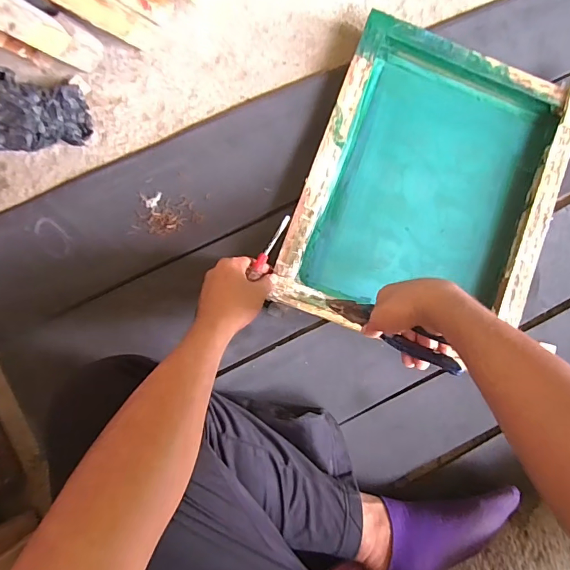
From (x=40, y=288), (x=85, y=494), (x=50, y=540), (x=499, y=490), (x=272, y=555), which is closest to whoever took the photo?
(x=50, y=540)

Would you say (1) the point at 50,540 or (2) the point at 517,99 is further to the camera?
(2) the point at 517,99

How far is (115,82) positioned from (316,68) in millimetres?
304

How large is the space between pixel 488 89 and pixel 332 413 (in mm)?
554

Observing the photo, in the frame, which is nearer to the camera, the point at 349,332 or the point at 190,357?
the point at 190,357

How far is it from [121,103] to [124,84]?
0.029 m

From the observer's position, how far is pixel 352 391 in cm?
60.3

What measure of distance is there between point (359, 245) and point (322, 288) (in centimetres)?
8.6

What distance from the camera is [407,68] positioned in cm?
66.2

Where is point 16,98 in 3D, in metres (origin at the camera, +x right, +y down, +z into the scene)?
(-0.333, -0.232, 0.566)

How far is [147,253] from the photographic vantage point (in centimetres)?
62.4

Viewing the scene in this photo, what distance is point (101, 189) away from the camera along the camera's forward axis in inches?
24.93

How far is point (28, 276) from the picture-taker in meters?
0.605

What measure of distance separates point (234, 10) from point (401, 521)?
79.1 cm

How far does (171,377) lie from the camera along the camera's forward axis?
426 millimetres

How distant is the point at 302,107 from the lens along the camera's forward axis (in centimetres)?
64.2

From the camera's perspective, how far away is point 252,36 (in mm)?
681

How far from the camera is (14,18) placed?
526mm

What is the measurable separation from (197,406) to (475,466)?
403 millimetres

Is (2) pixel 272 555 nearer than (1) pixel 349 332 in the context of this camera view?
Yes

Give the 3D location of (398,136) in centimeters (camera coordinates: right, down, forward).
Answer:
(17.7, -22.9, 65.2)

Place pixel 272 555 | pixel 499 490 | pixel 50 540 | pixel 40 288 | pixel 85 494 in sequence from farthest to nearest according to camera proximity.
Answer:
pixel 40 288 > pixel 499 490 > pixel 272 555 > pixel 85 494 > pixel 50 540

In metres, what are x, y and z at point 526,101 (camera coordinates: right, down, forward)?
(0.373, -0.282, 0.636)
